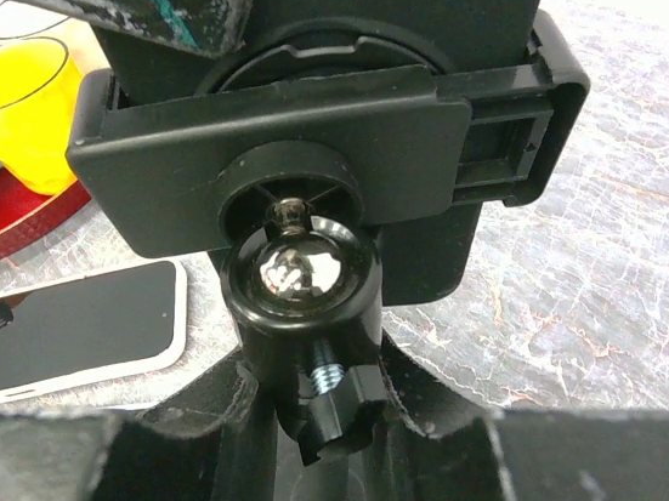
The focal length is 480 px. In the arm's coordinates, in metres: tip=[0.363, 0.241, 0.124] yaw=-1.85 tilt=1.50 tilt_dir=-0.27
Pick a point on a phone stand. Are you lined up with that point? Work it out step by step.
Phone stand: at (293, 149)
Spot straight below the gripper: (320, 325)
Error right in the image ≈ 0.006 m (measured in the arm's xy plane; from this camera angle, the point appears left of the landing spot)
Error up in the image ≈ -0.009 m (measured in the arm's xy plane; from this camera angle, the point appears above the landing spot)
Image right, in the arm's axes = (cos(yaw), sin(yaw)) = (cos(-1.85), sin(-1.85)) = (-0.276, -0.961)
Image up, in the arm's axes = (-sin(yaw), cos(yaw)) = (0.961, -0.276)
Move = error right * image right + error up * image up = 0.006 * (-0.276, -0.961) + (-0.009) * (0.961, -0.276) = (-0.010, -0.003) m
New position = tip + move = (0.363, 0.241) + (-0.010, -0.003) = (0.353, 0.238) m
Distance to move = sqrt((-0.010)^2 + (-0.003)^2) = 0.010 m
Lined up (within 0.02 m)? 0.010 < 0.02, so yes
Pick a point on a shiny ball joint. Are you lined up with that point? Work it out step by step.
Shiny ball joint: at (301, 273)
Spot straight below the gripper: (320, 325)
Error right in the image ≈ 0.005 m (measured in the arm's xy plane; from this camera angle, the point appears left of the landing spot)
Error up in the image ≈ -0.026 m (measured in the arm's xy plane; from this camera angle, the point appears above the landing spot)
Image right, in the arm's axes = (cos(yaw), sin(yaw)) = (cos(-1.85), sin(-1.85)) = (-0.276, -0.961)
Image up, in the arm's axes = (-sin(yaw), cos(yaw)) = (0.961, -0.276)
Move = error right * image right + error up * image up = 0.005 * (-0.276, -0.961) + (-0.026) * (0.961, -0.276) = (-0.026, 0.002) m
New position = tip + move = (0.363, 0.241) + (-0.026, 0.002) = (0.337, 0.243) m
Distance to move = sqrt((-0.026)^2 + 0.002^2) = 0.026 m
Lined up (within 0.02 m)? 0.026 >= 0.02, so no
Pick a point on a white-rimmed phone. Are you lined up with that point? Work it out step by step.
White-rimmed phone: at (74, 325)
Spot straight below the gripper: (320, 325)
Error right in the image ≈ -0.166 m
Error up in the image ≈ 0.069 m
Image right, in the arm's axes = (cos(yaw), sin(yaw)) = (cos(-1.85), sin(-1.85)) = (-0.276, -0.961)
Image up, in the arm's axes = (-sin(yaw), cos(yaw)) = (0.961, -0.276)
Move = error right * image right + error up * image up = -0.166 * (-0.276, -0.961) + 0.069 * (0.961, -0.276) = (0.112, 0.140) m
New position = tip + move = (0.363, 0.241) + (0.112, 0.140) = (0.475, 0.381) m
Distance to move = sqrt(0.112^2 + 0.140^2) = 0.179 m
Lined up (within 0.02 m)? 0.179 >= 0.02, so no
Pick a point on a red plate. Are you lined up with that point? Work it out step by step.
Red plate: at (1, 246)
Spot straight below the gripper: (320, 325)
Error right in the image ≈ -0.244 m
Error up in the image ≈ 0.137 m
Image right, in the arm's axes = (cos(yaw), sin(yaw)) = (cos(-1.85), sin(-1.85)) = (-0.276, -0.961)
Image up, in the arm's axes = (-sin(yaw), cos(yaw)) = (0.961, -0.276)
Move = error right * image right + error up * image up = -0.244 * (-0.276, -0.961) + 0.137 * (0.961, -0.276) = (0.199, 0.197) m
New position = tip + move = (0.363, 0.241) + (0.199, 0.197) = (0.562, 0.438) m
Distance to move = sqrt(0.199^2 + 0.197^2) = 0.280 m
Lined up (within 0.02 m)? 0.280 >= 0.02, so no
